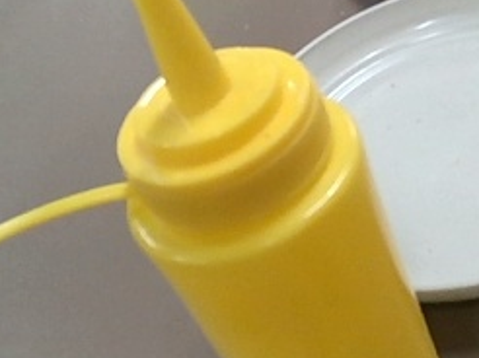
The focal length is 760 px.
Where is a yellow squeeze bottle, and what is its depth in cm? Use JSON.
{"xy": [256, 214], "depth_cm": 12.8}
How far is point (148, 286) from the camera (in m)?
0.33
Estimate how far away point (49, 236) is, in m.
0.38
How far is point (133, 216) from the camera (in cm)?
13.5
